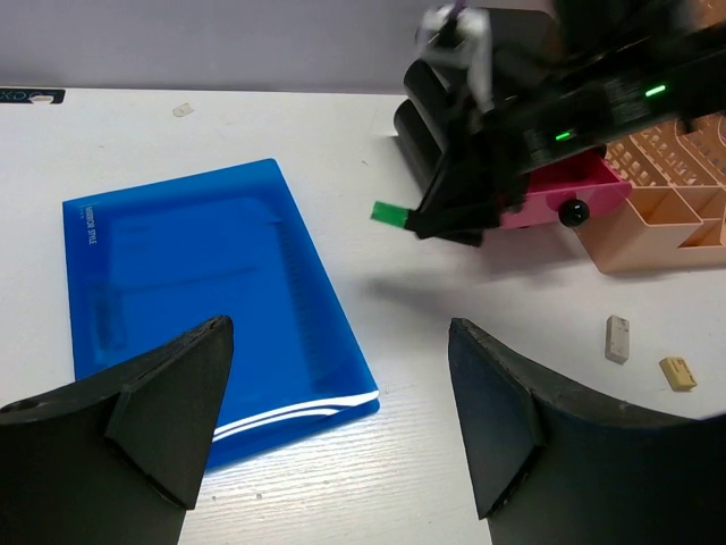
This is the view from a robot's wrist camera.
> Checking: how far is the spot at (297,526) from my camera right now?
Maybe 0.341 meters.
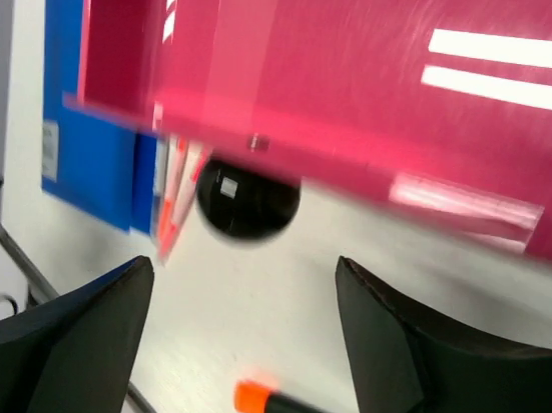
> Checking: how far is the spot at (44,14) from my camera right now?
Maybe 0.490 meters.
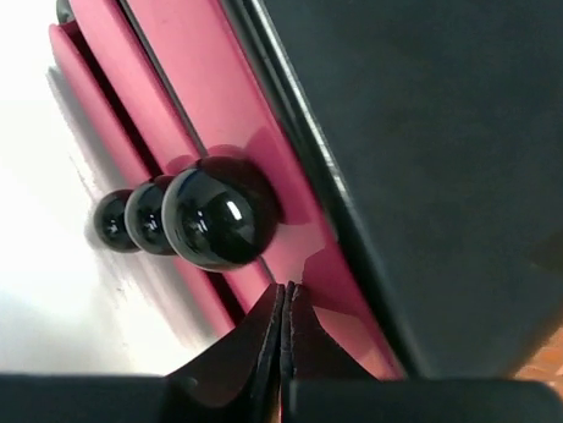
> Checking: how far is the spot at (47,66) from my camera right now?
Maybe 0.247 meters.
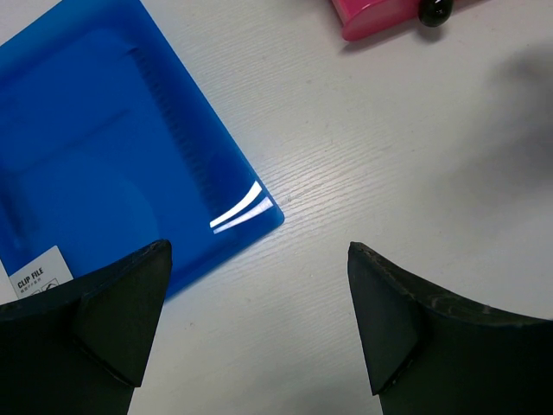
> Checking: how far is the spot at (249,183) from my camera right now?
Maybe 0.311 meters.
